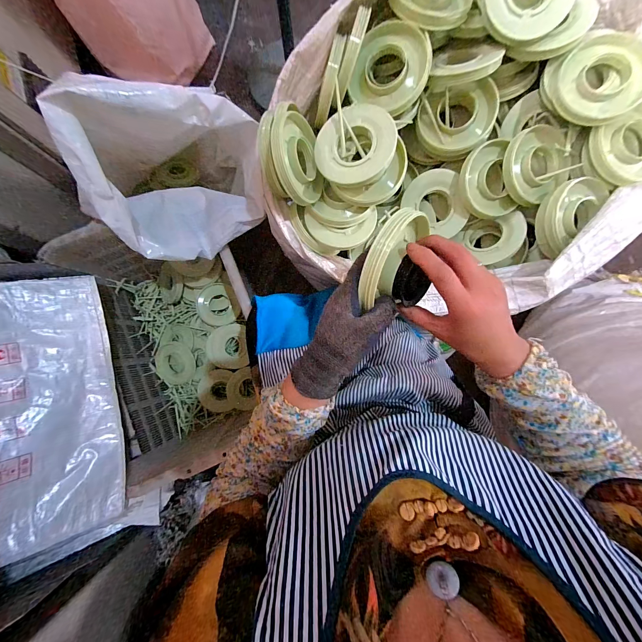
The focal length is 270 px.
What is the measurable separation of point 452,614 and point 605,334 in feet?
2.189

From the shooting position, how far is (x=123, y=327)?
0.815m

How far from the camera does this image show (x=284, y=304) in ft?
1.690

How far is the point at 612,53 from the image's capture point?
0.434 metres

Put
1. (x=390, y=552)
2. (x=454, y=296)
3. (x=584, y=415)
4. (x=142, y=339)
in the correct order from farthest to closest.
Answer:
1. (x=142, y=339)
2. (x=584, y=415)
3. (x=454, y=296)
4. (x=390, y=552)

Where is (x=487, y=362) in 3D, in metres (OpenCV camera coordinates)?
(0.174, 0.044, 0.286)

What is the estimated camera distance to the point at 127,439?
65.4 centimetres

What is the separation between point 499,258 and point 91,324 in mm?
935

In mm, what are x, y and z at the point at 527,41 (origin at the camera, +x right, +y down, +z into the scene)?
(326, -442, 431)

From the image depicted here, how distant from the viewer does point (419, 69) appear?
438 mm

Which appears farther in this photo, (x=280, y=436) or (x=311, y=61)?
(x=311, y=61)

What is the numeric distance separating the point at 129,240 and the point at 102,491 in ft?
1.761

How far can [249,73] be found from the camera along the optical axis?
1046mm

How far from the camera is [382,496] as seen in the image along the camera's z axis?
23.8 centimetres

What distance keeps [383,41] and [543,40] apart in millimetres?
258

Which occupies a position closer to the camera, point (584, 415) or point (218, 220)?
point (584, 415)

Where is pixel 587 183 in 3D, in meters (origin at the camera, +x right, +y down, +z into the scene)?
(0.488, -0.252, 0.500)

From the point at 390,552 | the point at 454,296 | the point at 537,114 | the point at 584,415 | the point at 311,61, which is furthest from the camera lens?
the point at 537,114

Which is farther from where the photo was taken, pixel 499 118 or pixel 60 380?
pixel 60 380

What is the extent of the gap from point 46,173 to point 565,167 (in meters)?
1.196

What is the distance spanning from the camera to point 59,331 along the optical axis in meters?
0.644

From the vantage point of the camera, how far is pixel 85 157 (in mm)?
463

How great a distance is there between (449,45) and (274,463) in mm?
746
